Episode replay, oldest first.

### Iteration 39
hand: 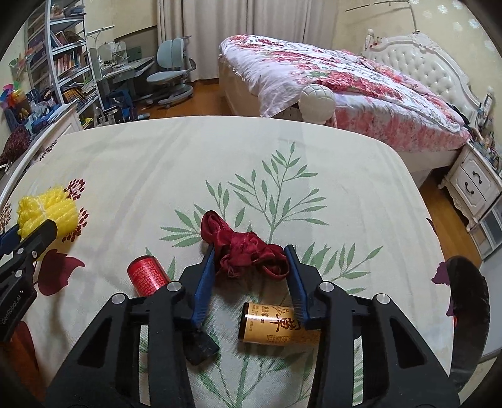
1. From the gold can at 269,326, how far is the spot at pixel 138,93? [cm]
Approximately 295.1 centimeters
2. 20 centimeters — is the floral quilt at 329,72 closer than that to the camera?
No
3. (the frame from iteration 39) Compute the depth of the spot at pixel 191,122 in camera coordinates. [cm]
Approximately 25.6 centimeters
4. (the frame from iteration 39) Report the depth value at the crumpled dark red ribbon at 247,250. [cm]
Approximately 10.6 centimeters

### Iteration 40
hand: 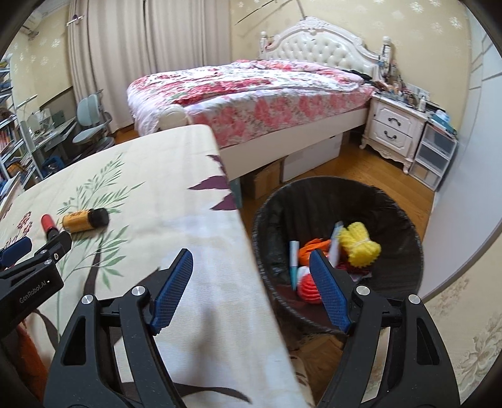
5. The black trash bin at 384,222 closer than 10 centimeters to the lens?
No

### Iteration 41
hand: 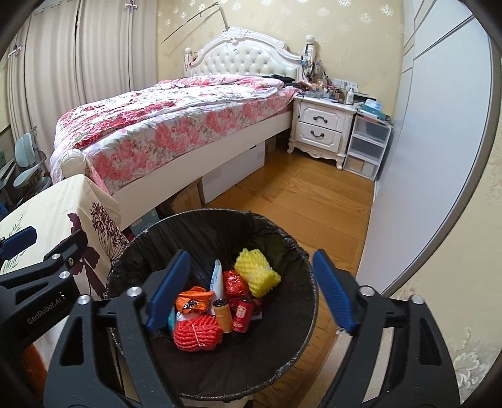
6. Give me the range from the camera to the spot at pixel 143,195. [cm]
Approximately 72.5 centimeters
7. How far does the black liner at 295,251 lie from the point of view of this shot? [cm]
Approximately 25.3 centimeters
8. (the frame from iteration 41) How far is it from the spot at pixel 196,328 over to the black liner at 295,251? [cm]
Approximately 17.8 centimeters
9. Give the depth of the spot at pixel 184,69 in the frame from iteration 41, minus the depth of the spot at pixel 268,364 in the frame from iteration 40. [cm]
223.2 centimeters
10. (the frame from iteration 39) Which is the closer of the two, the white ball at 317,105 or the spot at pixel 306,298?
The spot at pixel 306,298
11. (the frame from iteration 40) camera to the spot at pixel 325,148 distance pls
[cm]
Approximately 130.1 centimeters
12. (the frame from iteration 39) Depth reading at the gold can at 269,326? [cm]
Approximately 8.2 centimeters
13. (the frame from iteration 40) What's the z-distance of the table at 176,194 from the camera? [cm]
Approximately 21.5 centimeters
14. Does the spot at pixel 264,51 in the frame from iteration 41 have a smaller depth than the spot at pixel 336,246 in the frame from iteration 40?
No
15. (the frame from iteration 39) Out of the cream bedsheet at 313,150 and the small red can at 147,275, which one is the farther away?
The cream bedsheet
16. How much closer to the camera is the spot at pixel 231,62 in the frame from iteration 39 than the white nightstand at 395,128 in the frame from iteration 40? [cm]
31.3 centimeters
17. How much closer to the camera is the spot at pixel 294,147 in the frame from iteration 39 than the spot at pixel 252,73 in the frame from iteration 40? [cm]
88.4 centimeters
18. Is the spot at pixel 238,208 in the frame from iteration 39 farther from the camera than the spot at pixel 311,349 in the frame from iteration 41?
No
